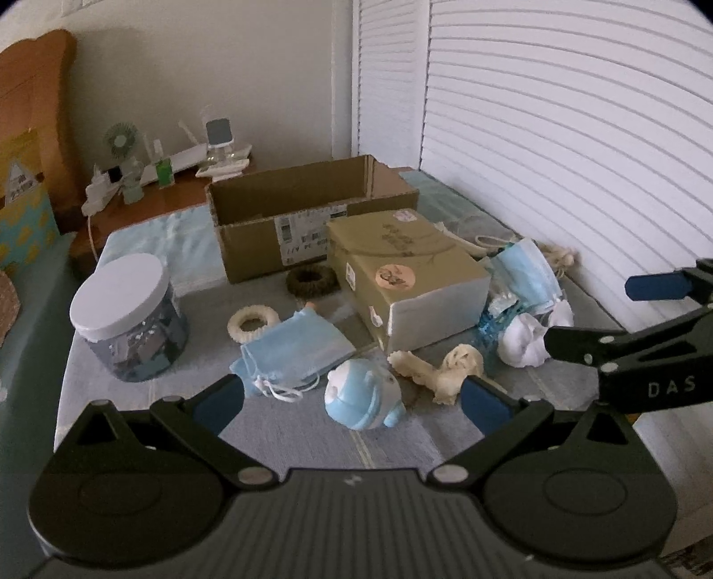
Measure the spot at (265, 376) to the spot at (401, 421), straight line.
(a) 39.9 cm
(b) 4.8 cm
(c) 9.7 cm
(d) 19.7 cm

(c)

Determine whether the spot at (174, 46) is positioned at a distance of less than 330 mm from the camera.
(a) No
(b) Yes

(a)

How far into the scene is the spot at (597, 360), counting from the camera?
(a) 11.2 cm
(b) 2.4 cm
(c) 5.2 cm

(a)

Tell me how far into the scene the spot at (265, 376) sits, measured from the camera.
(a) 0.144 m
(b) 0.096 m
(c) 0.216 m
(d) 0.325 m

(c)

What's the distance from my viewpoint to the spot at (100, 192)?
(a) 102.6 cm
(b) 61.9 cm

(b)

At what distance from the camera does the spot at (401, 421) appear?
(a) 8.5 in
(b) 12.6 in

(a)

